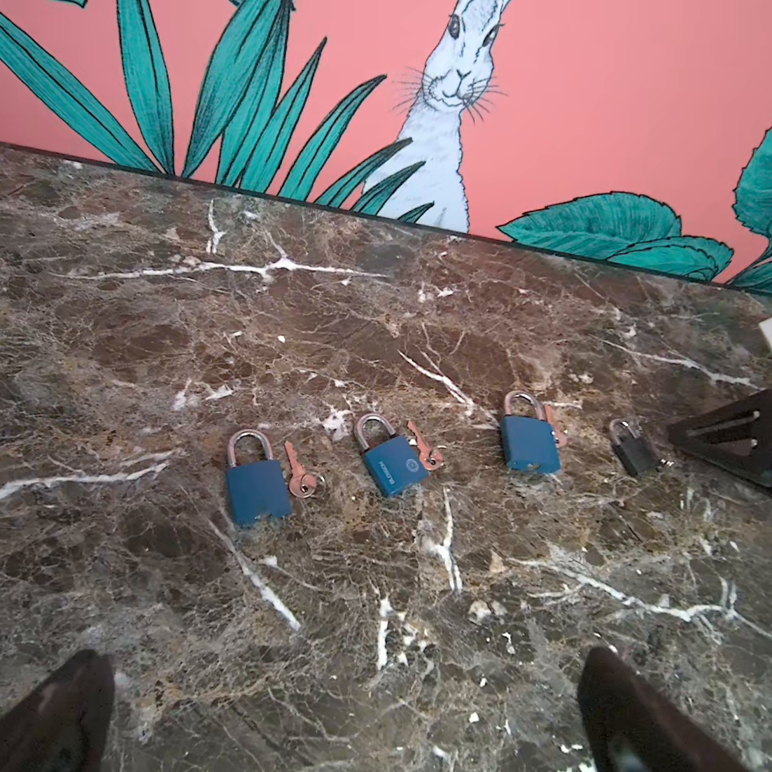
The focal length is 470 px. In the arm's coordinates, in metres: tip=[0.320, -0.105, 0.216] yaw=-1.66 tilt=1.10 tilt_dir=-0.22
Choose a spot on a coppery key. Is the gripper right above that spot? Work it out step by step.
Coppery key: at (297, 476)
Going straight down, the gripper lands at: (247, 733)
Gap right in the image ≈ 0.019 m
Gap up in the image ≈ 0.143 m
Image right, in the arm's axes = (cos(yaw), sin(yaw)) = (cos(-1.66), sin(-1.66)) = (-0.089, -0.996)
Image up, in the arm's axes = (-sin(yaw), cos(yaw)) = (0.996, -0.089)
Move = gap right × image right + gap up × image up = 0.019 × (-0.089, -0.996) + 0.143 × (0.996, -0.089) = (0.141, -0.032) m
New position = tip + move = (0.320, -0.105) + (0.141, -0.032) = (0.461, -0.137) m
Distance to move = √(0.141² + (-0.032)²) = 0.145 m
Lined up (within 0.02 m)? 0.145 ≥ 0.02, so no
